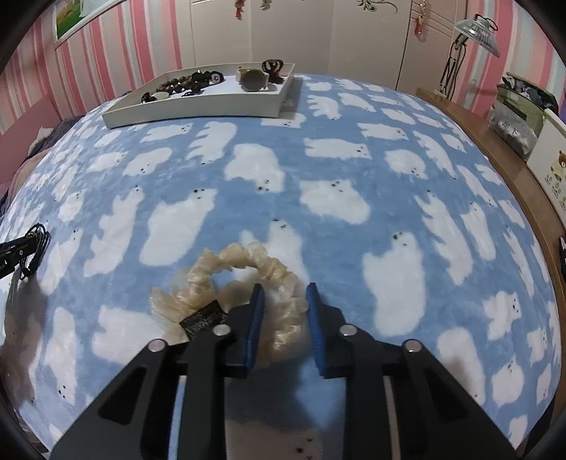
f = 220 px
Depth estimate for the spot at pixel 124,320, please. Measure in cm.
10.9cm
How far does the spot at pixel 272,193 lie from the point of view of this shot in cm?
17.8cm
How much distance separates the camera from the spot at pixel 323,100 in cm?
31.2cm
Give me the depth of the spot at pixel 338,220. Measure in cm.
16.3cm
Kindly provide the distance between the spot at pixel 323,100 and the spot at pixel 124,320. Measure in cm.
38.6cm
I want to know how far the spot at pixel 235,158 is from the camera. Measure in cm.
20.6cm
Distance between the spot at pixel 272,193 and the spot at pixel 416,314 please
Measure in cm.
14.5cm
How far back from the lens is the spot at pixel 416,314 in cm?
12.0cm
